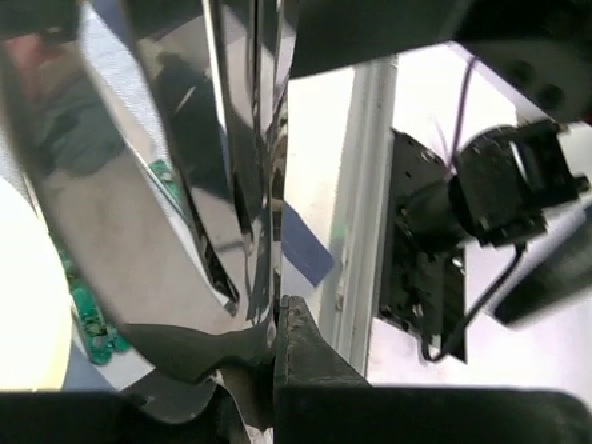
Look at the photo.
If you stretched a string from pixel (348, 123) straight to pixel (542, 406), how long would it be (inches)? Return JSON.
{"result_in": 18.9}
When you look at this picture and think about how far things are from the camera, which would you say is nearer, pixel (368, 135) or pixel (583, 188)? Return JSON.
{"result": "pixel (583, 188)"}
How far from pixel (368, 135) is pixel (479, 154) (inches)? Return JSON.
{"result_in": 5.2}
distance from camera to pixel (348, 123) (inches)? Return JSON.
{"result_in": 19.7}
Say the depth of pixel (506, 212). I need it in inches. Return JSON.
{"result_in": 15.2}
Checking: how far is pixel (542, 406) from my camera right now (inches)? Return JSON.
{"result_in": 1.3}
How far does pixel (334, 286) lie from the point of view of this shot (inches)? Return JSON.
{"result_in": 16.3}
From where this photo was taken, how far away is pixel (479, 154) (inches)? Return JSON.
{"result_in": 15.7}
